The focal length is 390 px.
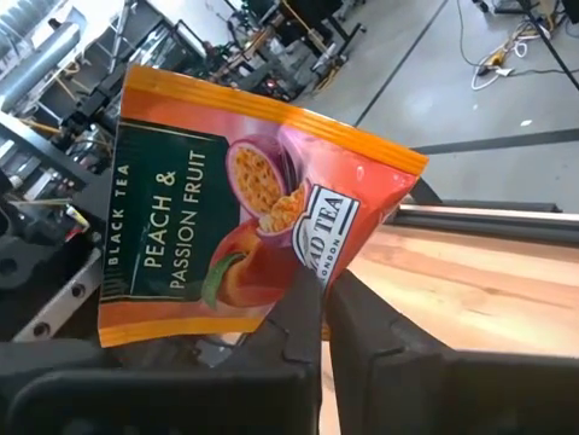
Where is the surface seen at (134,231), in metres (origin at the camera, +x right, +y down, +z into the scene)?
(-0.043, 0.004, 0.106)

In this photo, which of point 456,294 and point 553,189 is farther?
point 553,189

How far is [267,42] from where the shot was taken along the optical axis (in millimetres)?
4796

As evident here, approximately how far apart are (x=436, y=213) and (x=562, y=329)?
0.716ft

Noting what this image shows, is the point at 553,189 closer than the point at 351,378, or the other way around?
the point at 351,378

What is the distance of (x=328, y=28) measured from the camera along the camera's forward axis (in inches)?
180.87

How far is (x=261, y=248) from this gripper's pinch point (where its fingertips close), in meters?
0.019

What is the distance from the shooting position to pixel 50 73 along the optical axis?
4471 mm

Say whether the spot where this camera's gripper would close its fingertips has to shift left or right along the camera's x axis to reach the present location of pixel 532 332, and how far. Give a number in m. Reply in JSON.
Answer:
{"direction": "right", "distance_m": 0.215}

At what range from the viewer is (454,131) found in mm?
2161

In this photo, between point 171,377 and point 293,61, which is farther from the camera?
point 293,61

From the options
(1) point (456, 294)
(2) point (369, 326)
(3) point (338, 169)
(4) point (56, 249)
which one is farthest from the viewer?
(1) point (456, 294)

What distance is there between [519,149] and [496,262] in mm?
1549

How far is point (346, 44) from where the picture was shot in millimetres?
4599

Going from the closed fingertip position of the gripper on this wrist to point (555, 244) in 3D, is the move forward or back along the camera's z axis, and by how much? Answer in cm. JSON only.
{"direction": "forward", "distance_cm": 28.9}

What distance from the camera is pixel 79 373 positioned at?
34mm

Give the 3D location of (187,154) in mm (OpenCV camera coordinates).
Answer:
(-26, -16, 101)

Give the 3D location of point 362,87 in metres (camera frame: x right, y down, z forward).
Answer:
(0.666, -1.186, 3.589)

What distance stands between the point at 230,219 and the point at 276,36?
513.3 cm

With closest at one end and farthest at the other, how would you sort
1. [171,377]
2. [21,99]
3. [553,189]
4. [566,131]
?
[171,377] → [553,189] → [566,131] → [21,99]

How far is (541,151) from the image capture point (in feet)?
5.334

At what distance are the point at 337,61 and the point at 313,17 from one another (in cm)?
56.5

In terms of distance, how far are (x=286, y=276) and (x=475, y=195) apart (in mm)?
1817

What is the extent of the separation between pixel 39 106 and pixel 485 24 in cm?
463.5

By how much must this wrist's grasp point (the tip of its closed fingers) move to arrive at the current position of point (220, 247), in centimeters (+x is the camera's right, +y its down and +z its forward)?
(-2.8, -1.1, 0.2)

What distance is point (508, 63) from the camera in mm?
2194

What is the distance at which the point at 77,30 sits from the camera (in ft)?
14.800
